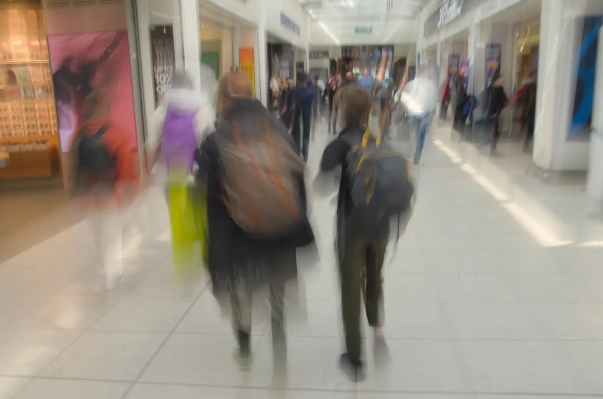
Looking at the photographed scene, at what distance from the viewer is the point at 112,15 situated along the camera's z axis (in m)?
7.27

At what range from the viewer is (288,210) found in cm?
226

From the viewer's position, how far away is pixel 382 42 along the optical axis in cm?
2902

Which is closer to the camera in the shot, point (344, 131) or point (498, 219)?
point (344, 131)

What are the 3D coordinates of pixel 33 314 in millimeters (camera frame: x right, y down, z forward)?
(-1849, 793, 3672)

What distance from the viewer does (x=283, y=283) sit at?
8.12 ft

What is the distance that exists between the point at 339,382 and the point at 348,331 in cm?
28

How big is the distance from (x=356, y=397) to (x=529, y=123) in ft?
28.6

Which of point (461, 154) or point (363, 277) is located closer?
point (363, 277)

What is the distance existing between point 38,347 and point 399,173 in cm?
240

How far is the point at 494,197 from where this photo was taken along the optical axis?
6.69 metres

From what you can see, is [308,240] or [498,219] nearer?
[308,240]

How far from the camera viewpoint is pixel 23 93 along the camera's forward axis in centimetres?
793

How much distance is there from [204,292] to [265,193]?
2.01 m

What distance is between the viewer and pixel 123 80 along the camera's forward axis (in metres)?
7.48

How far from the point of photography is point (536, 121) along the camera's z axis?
26.4ft

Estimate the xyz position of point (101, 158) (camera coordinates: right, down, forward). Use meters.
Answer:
(-1.39, -0.28, 3.71)

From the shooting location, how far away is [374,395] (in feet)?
8.68

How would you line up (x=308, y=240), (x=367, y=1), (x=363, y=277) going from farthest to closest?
(x=367, y=1)
(x=363, y=277)
(x=308, y=240)

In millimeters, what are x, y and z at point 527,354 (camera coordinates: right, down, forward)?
(1260, 863, 2974)

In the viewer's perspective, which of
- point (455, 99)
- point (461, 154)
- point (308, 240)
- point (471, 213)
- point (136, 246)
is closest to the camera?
point (308, 240)

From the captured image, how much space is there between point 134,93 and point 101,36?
0.87 m

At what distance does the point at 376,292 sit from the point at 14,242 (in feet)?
13.5
